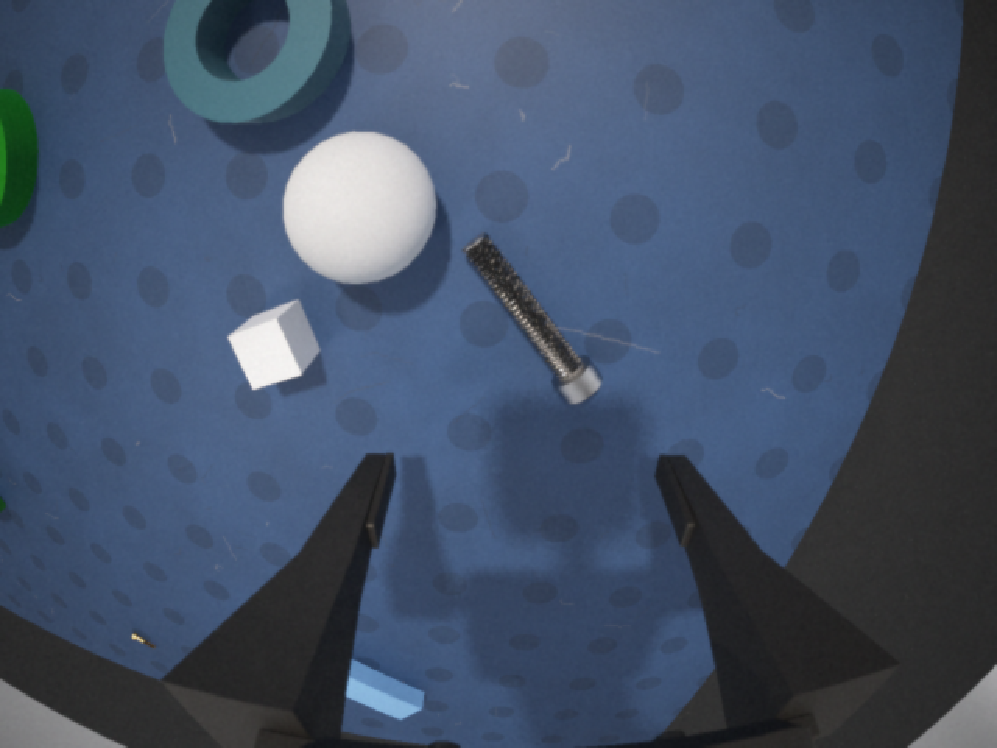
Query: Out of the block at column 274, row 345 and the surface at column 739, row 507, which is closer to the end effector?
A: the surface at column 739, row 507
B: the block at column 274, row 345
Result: B
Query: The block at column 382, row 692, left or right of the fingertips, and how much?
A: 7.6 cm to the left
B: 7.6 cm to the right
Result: A
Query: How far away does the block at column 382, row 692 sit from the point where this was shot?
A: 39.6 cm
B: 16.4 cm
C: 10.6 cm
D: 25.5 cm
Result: D
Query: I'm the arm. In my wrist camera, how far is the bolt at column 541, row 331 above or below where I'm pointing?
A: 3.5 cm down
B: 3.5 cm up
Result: B
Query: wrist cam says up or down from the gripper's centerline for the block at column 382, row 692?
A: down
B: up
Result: A
